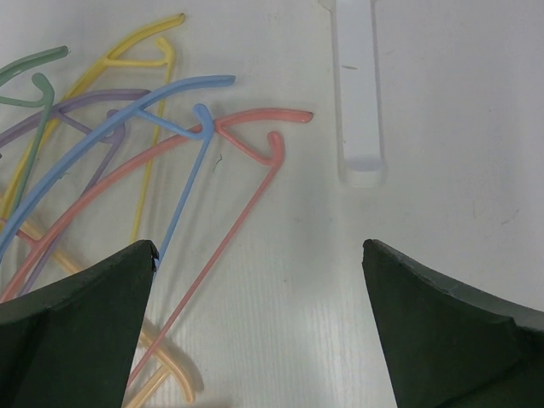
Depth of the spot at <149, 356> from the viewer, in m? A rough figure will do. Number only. 0.29
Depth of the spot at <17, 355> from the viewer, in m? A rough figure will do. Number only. 0.07
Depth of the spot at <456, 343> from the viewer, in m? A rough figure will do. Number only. 0.08
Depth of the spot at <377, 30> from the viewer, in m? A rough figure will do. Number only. 0.32
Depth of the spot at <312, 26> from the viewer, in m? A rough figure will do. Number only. 0.32
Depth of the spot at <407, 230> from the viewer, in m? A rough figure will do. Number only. 0.30
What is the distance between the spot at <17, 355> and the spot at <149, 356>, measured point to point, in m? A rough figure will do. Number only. 0.25
